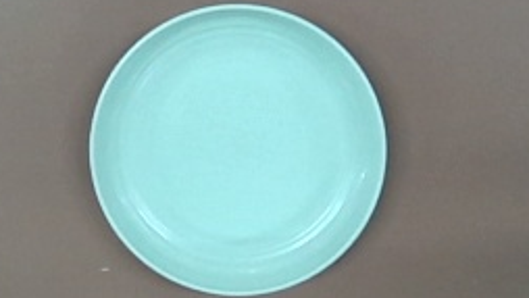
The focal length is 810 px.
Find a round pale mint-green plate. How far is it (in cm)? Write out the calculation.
Location: (238, 144)
Endpoints: (90, 150), (386, 150)
Size in the image = 386 - 90 = 296 px
Actual size ≈ 19.8 cm
Depth = focal length · actual size / size in the image = 810 · 19.8 / 296 = 54.2 cm
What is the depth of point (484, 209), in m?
0.567
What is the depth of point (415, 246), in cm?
57.3
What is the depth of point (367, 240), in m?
0.573
